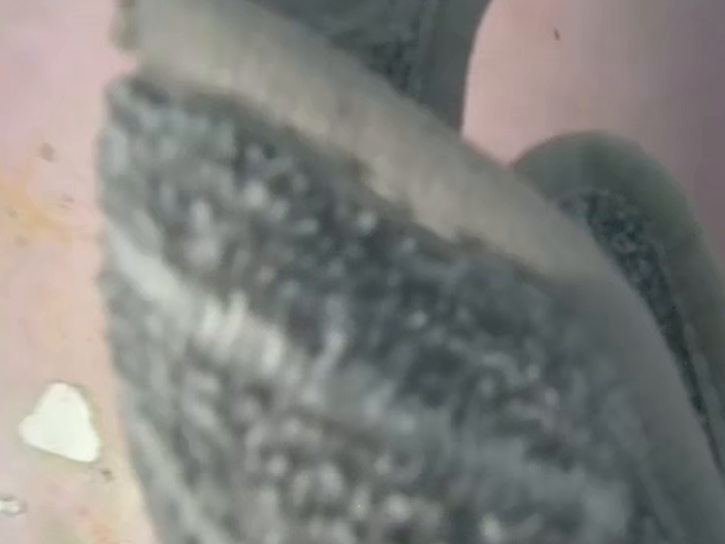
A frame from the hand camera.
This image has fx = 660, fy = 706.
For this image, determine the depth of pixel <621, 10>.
11.3cm
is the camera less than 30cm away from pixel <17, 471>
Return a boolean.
true
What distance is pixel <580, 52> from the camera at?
11.6cm
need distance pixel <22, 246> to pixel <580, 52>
13.0cm
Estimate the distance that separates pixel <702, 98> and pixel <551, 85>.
2.6cm
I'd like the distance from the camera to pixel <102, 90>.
15.3cm
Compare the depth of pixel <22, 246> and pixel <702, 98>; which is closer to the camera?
pixel <702, 98>
